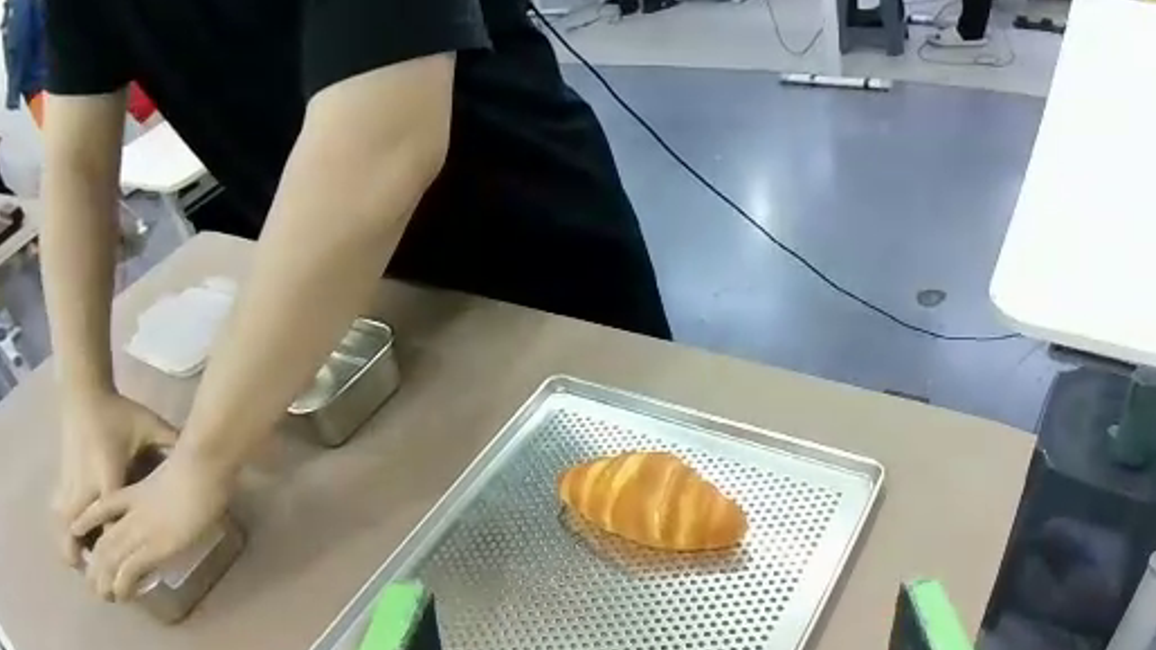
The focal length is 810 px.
(1) Distance of the croissant at (x=648, y=498) from the lens, in centimetres?
Solution: around 54.5 cm
(2) I'm curious how long the croissant at (x=648, y=498) is. (in centimetres)
Solution: around 12.2 cm
(3) Planning a pinch grasp: is the croissant at (x=648, y=498) narrower than the 3 cm finger gap? (Y/N)
Solution: N
